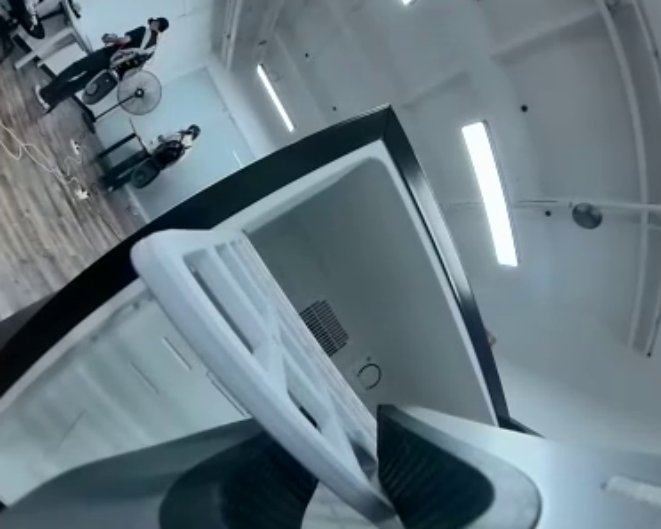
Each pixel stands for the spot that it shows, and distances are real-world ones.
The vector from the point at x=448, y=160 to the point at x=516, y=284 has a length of 164 cm.
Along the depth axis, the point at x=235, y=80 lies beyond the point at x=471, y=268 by 93 cm.
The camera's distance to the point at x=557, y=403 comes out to 229 cm.
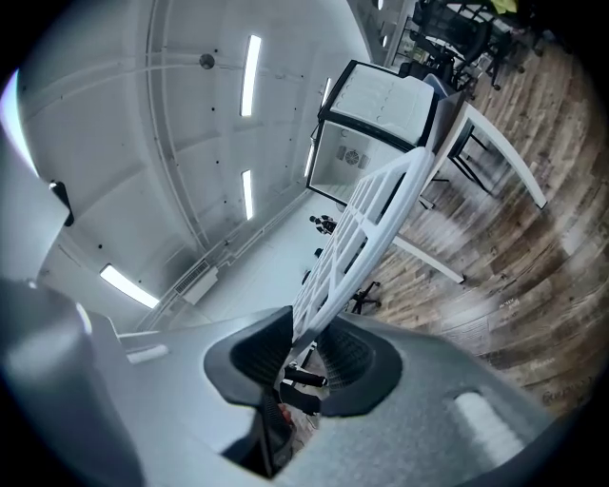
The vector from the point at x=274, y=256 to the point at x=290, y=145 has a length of 380 cm.
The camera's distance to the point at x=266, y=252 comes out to 407 cm.
